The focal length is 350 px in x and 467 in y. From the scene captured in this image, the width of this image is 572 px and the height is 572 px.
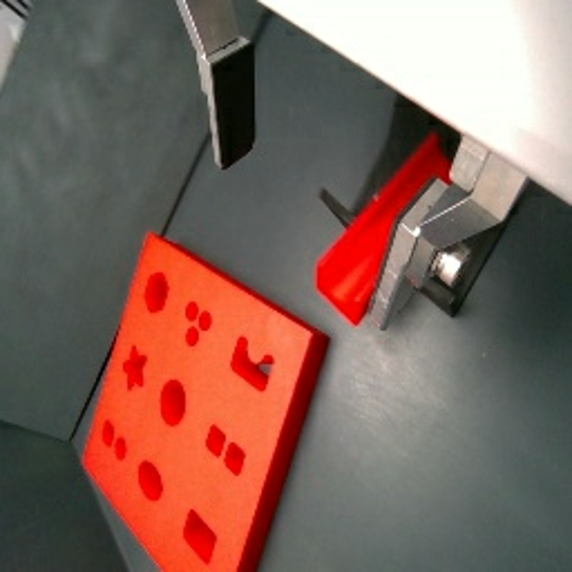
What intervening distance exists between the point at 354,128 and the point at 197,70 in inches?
7.92

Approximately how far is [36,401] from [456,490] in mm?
525

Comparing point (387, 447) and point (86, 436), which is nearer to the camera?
point (387, 447)

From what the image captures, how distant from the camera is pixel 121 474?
39.1 centimetres

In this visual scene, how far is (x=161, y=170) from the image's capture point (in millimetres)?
445

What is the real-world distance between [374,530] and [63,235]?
436 mm

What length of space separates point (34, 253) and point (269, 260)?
30.0 centimetres

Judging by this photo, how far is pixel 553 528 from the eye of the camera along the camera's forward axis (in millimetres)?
255

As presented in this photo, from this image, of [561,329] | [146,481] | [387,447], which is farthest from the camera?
[146,481]

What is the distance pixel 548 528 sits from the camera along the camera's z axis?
10.08 inches

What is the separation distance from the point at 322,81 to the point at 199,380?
0.905 ft

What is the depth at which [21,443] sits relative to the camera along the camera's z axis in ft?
1.57

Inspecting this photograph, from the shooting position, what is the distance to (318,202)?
0.37m

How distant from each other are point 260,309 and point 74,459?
0.36m

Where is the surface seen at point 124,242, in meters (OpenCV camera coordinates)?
(-0.204, -0.045, 0.458)

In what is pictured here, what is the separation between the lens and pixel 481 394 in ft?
0.93

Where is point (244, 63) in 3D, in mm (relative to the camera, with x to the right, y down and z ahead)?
(-16, -80, 165)

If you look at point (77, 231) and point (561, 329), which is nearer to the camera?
point (561, 329)

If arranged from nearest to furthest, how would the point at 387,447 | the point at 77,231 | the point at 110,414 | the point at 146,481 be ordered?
1. the point at 387,447
2. the point at 146,481
3. the point at 110,414
4. the point at 77,231

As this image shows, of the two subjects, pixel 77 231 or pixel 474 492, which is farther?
pixel 77 231

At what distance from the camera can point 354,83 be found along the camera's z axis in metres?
0.37

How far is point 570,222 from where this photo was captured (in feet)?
0.89

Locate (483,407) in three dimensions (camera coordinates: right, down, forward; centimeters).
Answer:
(16.7, 7.3, 28.3)
